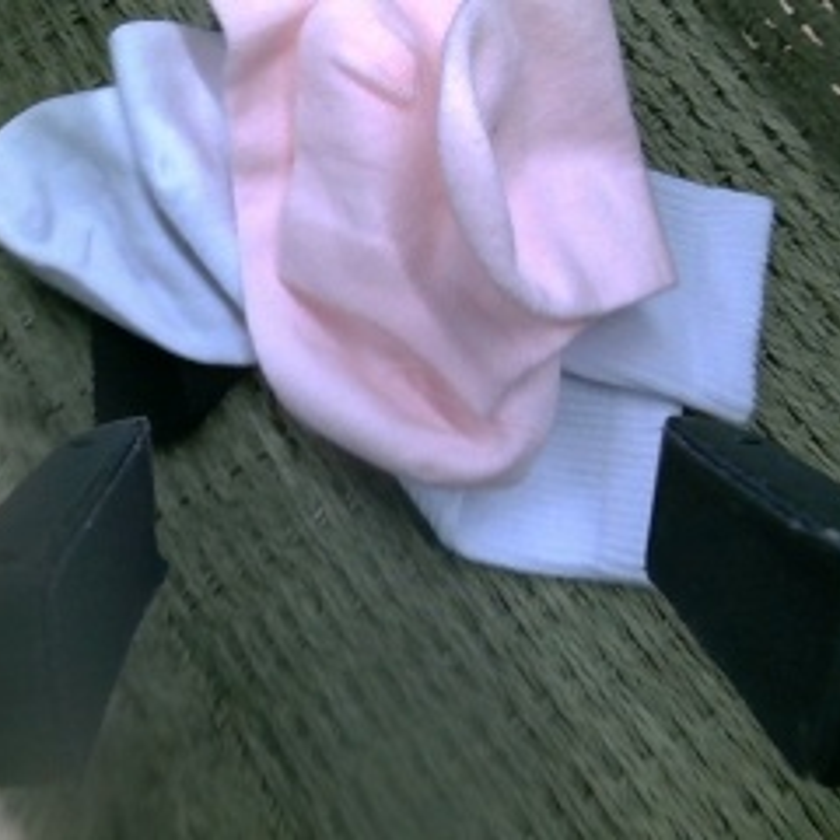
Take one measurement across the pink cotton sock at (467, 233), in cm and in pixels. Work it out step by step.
Real span: about 10.1 cm
Endpoints: (244, 253), (652, 217)
Span in the image = sqrt((652 - 244)^2 + (253 - 217)^2) = 410 px
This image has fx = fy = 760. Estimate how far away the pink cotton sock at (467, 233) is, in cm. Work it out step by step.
Depth = focal length * real span / span in the image = 760 * 10.1 / 410 = 18.7 cm
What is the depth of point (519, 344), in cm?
17.0
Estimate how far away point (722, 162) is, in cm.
23.1
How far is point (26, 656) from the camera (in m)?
0.07
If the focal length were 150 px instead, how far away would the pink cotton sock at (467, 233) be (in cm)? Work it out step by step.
Depth = focal length * real span / span in the image = 150 * 10.1 / 410 = 3.7 cm
